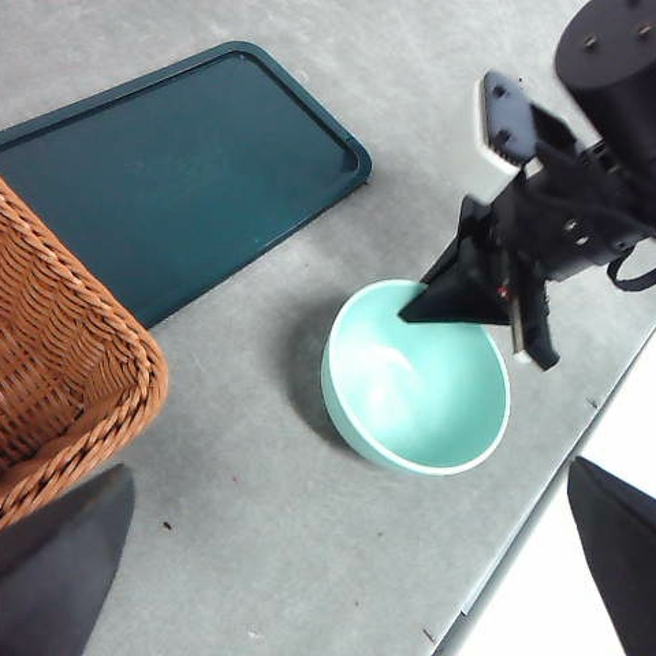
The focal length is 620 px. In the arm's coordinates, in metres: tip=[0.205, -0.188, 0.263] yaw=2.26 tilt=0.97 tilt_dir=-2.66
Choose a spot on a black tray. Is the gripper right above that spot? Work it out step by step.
Black tray: at (167, 170)
Going straight down, the gripper lands at: (222, 637)
Error right in the image ≈ -0.072 m
Error up in the image ≈ 0.289 m
Image right, in the arm's axes = (cos(yaw), sin(yaw)) = (cos(2.26), sin(2.26)) = (-0.636, 0.772)
Image up, in the arm's axes = (-sin(yaw), cos(yaw)) = (-0.772, -0.636)
Move = error right · image right + error up · image up = -0.072 · (-0.636, 0.772) + 0.289 · (-0.772, -0.636) = (-0.177, -0.239) m
Goal = tip + move = (0.205, -0.188) + (-0.177, -0.239) = (0.028, -0.427) m
Length of the move = √((-0.177)² + (-0.239)²) = 0.297 m
Lined up (within 0.02 m)? 0.297 ≥ 0.02, so no
